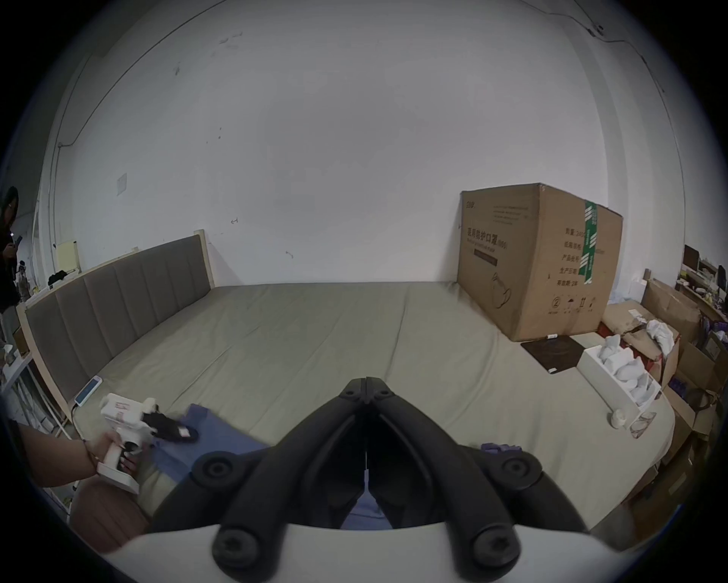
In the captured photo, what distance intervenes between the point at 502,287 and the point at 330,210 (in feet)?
2.776

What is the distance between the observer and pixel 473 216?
34.32 inches

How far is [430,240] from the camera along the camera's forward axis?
1053mm

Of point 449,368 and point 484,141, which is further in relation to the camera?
point 484,141

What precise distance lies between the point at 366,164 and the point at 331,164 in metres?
0.168

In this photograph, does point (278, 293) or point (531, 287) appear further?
point (278, 293)

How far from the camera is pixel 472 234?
0.901 metres

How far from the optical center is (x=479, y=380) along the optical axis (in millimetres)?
445

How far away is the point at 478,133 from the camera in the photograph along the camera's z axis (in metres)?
0.800

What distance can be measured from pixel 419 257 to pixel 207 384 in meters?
1.045

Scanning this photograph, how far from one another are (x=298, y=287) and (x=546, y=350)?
111.1 centimetres

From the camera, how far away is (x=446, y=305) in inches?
33.25

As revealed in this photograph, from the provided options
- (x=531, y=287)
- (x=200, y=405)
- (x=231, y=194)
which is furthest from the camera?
(x=231, y=194)

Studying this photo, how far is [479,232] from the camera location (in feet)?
2.726

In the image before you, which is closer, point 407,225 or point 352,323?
point 352,323

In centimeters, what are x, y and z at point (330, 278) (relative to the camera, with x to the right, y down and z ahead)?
(-18.4, -7.4, 116.0)

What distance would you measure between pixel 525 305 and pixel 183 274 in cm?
154.0

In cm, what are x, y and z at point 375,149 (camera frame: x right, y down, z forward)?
(5.8, -68.6, 89.6)

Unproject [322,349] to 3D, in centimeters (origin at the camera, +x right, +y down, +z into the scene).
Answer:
(-12.0, 16.4, 59.5)

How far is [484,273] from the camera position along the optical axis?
31.68 inches

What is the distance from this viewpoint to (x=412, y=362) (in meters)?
0.531

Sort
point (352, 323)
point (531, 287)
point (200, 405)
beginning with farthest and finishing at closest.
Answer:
point (352, 323), point (531, 287), point (200, 405)

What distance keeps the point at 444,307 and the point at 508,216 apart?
1.403ft
